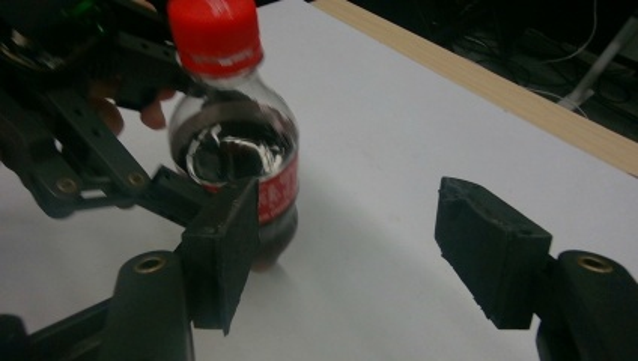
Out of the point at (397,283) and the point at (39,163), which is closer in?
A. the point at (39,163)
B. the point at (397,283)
A.
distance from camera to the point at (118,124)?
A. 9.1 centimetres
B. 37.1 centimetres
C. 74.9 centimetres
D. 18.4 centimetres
D.
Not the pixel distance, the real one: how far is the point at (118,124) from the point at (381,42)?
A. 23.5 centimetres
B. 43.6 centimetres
B.
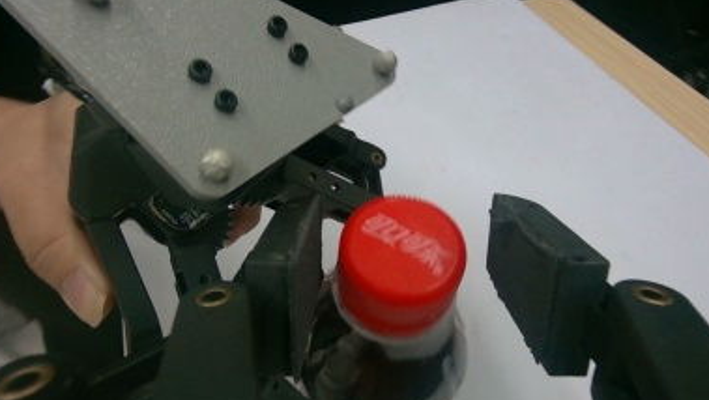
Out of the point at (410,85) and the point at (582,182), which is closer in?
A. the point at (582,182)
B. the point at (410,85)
A.
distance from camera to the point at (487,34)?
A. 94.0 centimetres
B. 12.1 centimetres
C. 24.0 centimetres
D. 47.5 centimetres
D.
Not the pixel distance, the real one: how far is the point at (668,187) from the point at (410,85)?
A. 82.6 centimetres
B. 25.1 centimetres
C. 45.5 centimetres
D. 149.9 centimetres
B.
